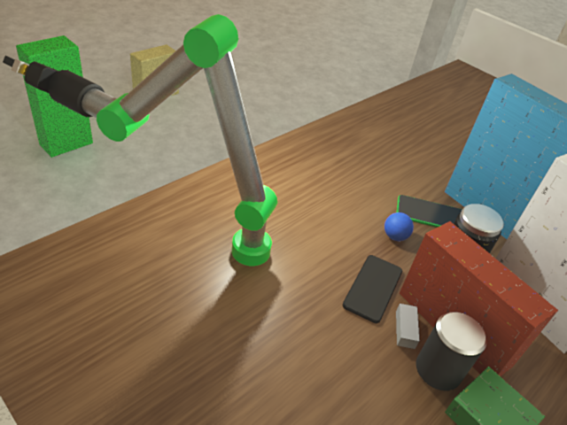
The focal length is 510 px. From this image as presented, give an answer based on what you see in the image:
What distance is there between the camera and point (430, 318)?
0.873m

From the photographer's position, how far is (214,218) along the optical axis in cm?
100.6

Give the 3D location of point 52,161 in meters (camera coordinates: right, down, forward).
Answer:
(-0.937, -0.207, 2.060)

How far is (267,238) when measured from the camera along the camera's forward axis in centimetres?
93.3

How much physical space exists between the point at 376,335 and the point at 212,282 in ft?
0.968

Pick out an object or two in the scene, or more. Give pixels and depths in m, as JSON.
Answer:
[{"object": "phone", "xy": [372, 289], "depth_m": 0.911}, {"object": "block", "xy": [407, 326], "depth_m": 0.841}, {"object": "box", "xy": [510, 149], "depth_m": 0.994}]

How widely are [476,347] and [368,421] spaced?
0.618 feet

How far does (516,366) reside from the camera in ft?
2.748

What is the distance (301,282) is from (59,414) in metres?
0.431

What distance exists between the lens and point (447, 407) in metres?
0.750

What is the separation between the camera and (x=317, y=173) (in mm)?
1157

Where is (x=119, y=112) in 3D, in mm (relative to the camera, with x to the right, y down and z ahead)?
(-246, -149, 760)

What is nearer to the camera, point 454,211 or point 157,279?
point 157,279

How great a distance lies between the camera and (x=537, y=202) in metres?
0.833

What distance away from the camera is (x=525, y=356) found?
85.4 centimetres

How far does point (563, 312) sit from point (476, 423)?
27.0 cm

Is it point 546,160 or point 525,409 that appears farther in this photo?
point 546,160

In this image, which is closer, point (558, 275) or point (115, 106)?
point (115, 106)
